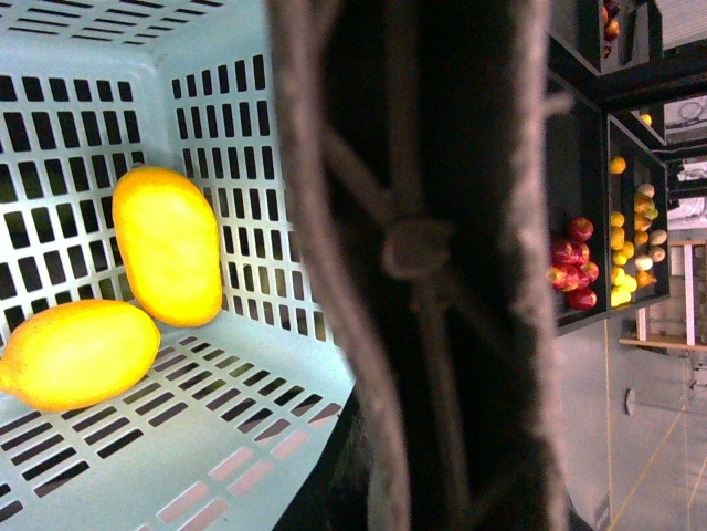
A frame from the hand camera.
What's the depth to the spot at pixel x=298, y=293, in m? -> 0.293
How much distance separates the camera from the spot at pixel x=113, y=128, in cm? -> 28.3
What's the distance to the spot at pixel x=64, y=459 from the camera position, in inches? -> 9.0
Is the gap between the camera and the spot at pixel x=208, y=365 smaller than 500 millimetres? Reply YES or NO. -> YES
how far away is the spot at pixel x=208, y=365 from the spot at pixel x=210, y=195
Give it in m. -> 0.117
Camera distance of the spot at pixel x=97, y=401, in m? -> 0.258
